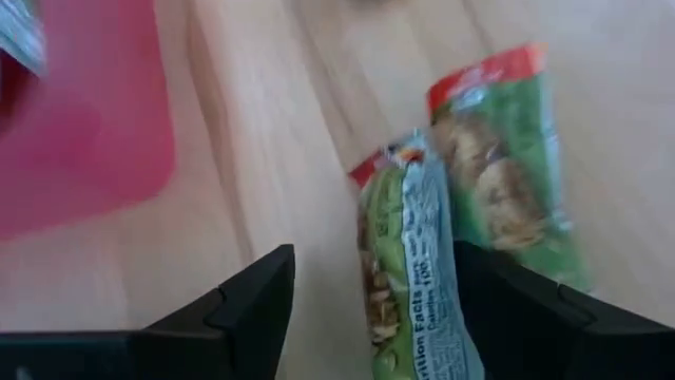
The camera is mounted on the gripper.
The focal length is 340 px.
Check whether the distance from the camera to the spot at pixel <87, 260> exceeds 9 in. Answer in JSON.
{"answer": false}
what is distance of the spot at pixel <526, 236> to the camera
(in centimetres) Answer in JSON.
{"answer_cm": 10.2}
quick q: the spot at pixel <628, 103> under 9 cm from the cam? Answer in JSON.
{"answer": false}
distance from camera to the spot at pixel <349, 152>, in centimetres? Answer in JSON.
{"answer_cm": 13.2}
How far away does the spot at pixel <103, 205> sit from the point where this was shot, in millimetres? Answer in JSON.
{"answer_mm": 136}
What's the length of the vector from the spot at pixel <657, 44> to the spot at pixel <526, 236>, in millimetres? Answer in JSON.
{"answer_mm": 100}
